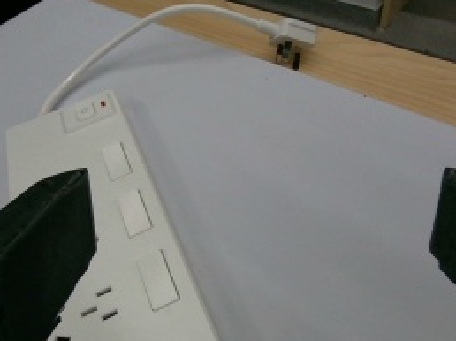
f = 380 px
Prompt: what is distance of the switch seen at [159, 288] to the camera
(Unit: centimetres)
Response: ~18.4 centimetres

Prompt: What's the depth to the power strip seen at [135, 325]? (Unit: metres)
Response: ~0.175 metres

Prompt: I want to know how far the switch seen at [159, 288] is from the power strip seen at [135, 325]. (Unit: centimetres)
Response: ~1.9 centimetres

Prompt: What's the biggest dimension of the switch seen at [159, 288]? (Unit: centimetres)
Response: ~2.8 centimetres

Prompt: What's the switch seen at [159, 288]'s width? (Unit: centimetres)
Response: ~1.4 centimetres

